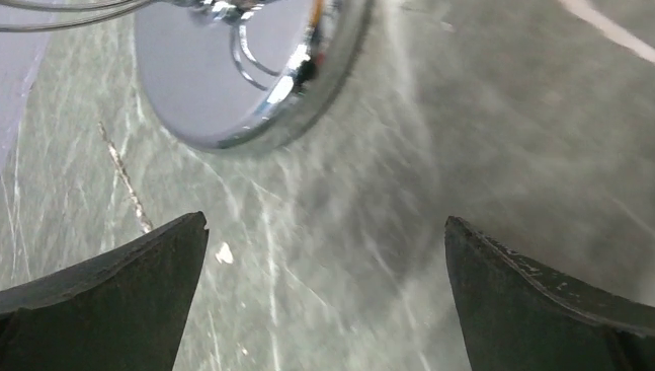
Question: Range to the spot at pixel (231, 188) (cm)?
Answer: 22.5 centimeters

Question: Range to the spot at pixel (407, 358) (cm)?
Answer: 16.5 centimeters

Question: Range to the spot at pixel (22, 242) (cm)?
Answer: 39.8 centimeters

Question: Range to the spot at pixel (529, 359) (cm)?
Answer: 8.2 centimeters

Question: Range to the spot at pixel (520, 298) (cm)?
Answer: 8.6 centimeters

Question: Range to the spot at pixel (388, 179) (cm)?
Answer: 16.9 centimeters

